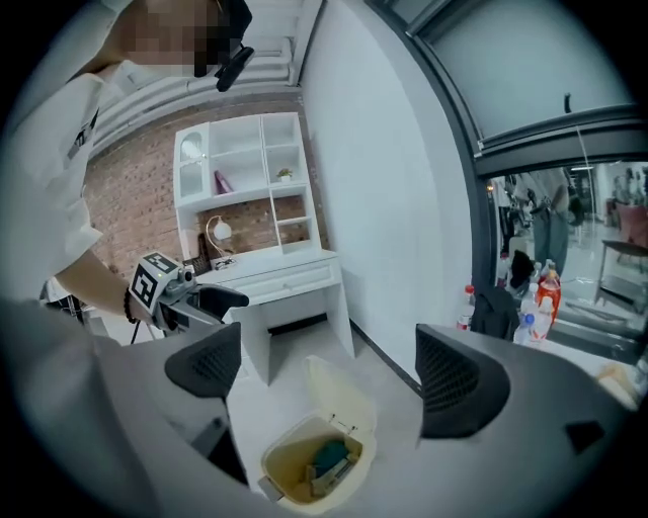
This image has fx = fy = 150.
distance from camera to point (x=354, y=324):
124.6 cm
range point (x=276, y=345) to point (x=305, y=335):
27.8 cm
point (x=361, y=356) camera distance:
96.4 cm
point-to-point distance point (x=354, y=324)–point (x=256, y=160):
164.8 cm
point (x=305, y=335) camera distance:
133.7 cm
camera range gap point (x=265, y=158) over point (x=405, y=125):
60.5 cm
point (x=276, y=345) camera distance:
123.2 cm
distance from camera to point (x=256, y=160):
113.1 cm
